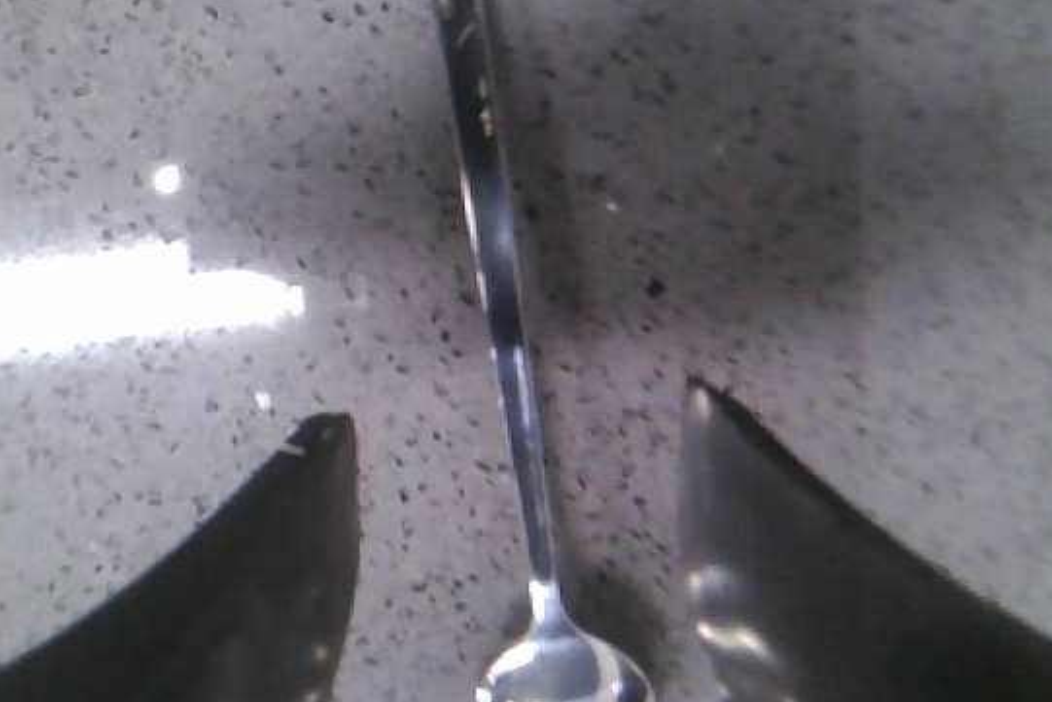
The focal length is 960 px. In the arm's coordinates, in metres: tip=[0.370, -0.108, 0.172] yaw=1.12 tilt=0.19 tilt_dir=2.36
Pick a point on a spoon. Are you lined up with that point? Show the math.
Spoon: pixel (559, 667)
Spot straight below the gripper: (506, 335)
Error right in the picture ≈ 0.008 m
Error up in the picture ≈ -0.070 m
Picture right, in the arm's axes = (cos(yaw), sin(yaw)) = (cos(1.12), sin(1.12)) = (0.436, 0.900)
Picture up, in the arm's axes = (-sin(yaw), cos(yaw)) = (-0.900, 0.436)
Move = error right × picture right + error up × picture up = 0.008 × (0.436, 0.900) + (-0.070) × (-0.900, 0.436) = (0.066, -0.023) m
Goal = tip + move = (0.370, -0.108) + (0.066, -0.023) = (0.436, -0.131) m
Distance to move = √(0.066² + (-0.023)²) = 0.070 m
Lined up (within 0.02 m)? 0.070 ≥ 0.02, so no
